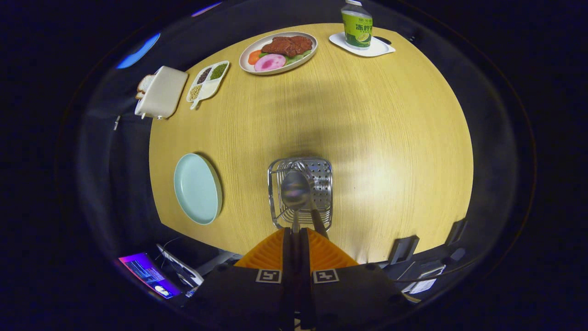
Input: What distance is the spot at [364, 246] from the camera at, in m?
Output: I'd estimate 0.244 m.
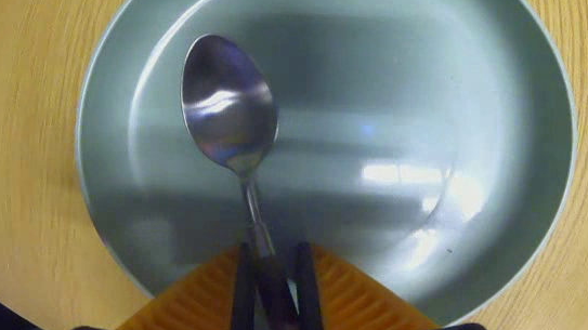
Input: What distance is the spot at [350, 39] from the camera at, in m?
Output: I'd estimate 0.141 m.
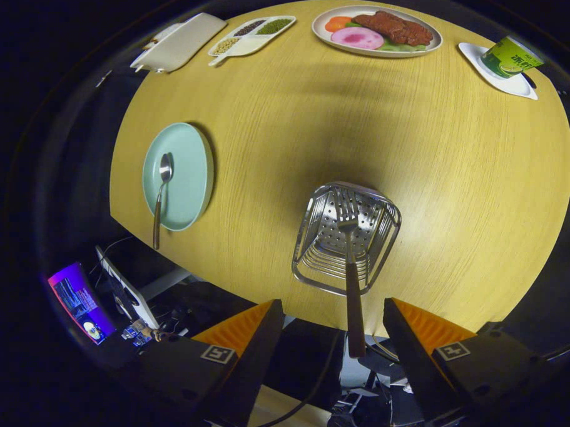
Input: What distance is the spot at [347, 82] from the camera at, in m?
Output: I'd estimate 0.216 m.
